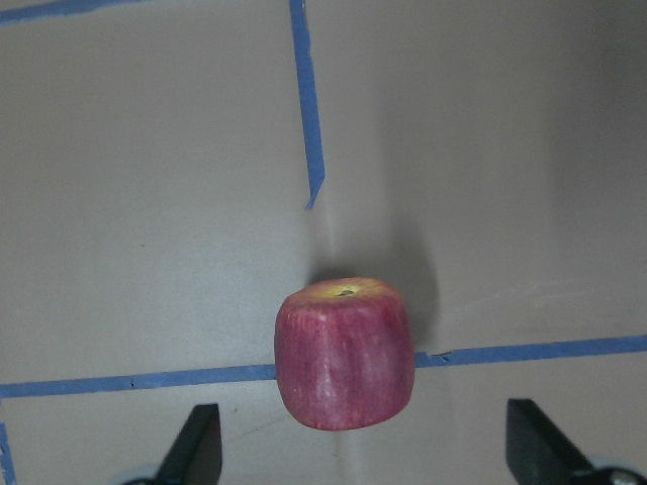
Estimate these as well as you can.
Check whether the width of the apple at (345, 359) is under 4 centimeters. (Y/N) N.
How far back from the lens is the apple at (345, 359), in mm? 228 millimeters.
